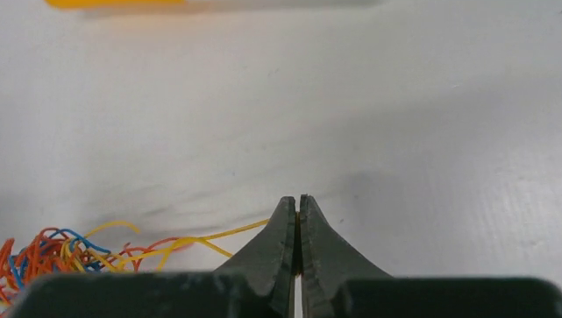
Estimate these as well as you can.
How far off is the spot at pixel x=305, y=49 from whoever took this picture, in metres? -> It's about 0.233 m away.
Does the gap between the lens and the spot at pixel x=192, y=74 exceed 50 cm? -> no
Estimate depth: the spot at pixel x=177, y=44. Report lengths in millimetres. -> Roughly 273 mm.
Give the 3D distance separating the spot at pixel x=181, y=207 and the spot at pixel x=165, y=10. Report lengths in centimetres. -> Around 14.3 cm, point to point.
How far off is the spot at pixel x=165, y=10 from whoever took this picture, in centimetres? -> I'd say 27.9 cm.
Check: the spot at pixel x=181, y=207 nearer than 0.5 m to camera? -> yes
